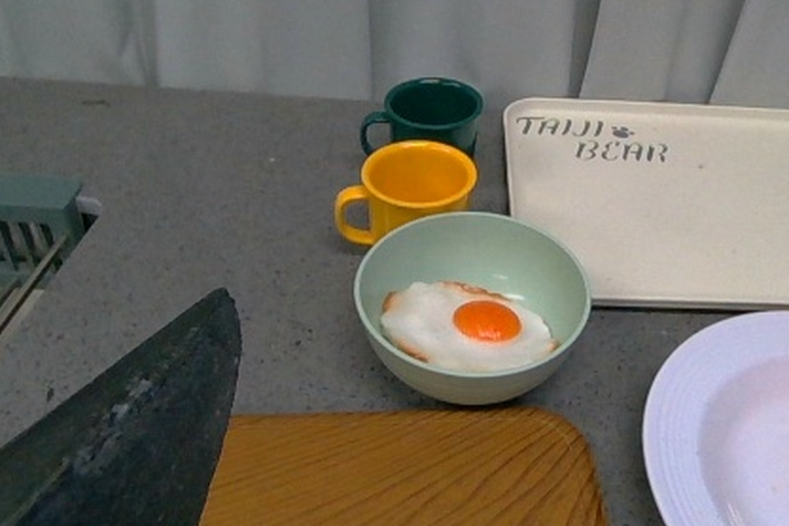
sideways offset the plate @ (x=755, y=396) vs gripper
About 14.8 cm right, I think.

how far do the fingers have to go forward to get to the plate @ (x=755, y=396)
Approximately 23.2 cm.

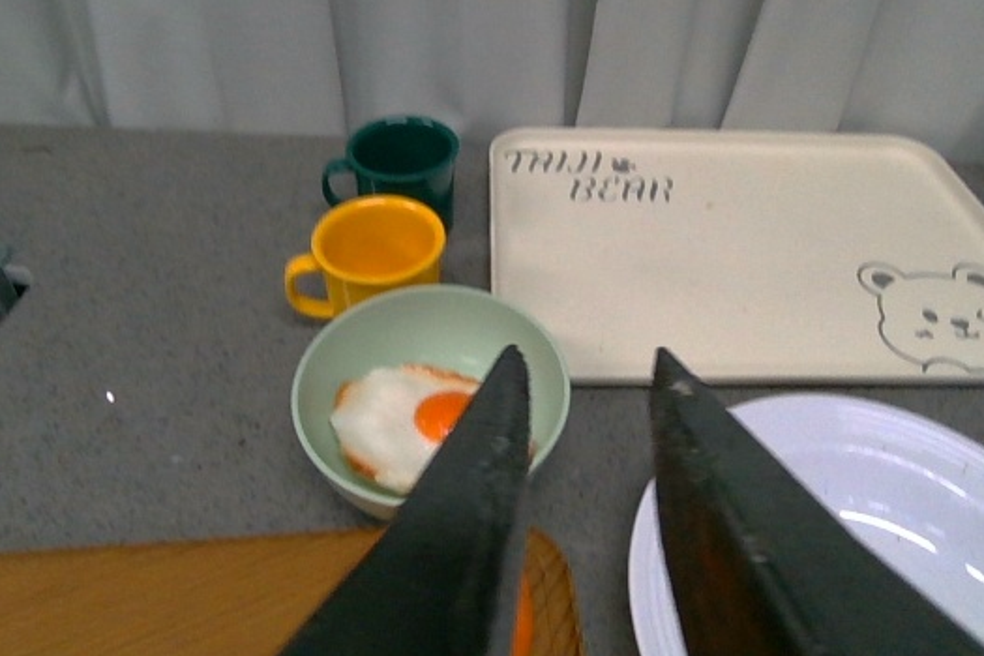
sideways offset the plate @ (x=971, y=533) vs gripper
About 21.3 cm right, I think.

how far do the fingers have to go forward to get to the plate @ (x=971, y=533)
Approximately 15.7 cm.

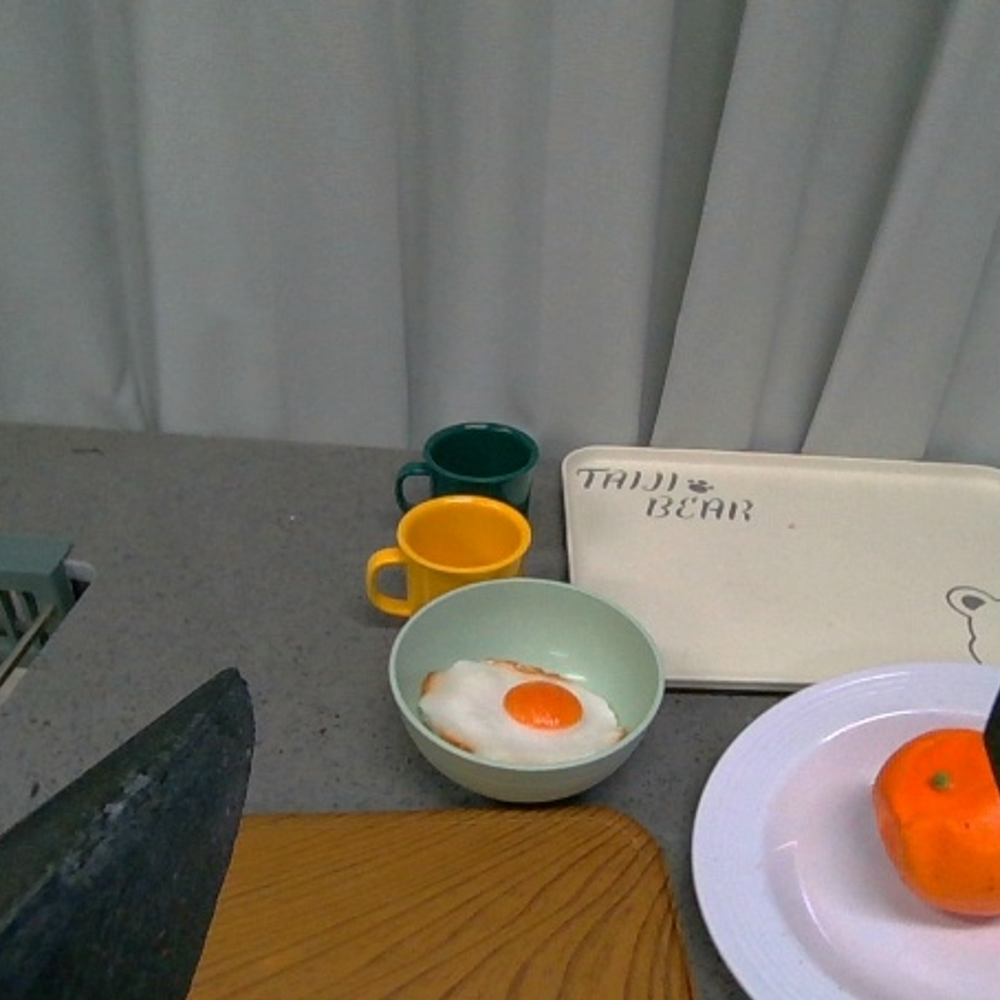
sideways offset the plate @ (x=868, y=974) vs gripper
About 13.2 cm right, I think.

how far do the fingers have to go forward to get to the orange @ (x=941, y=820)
Approximately 17.7 cm.

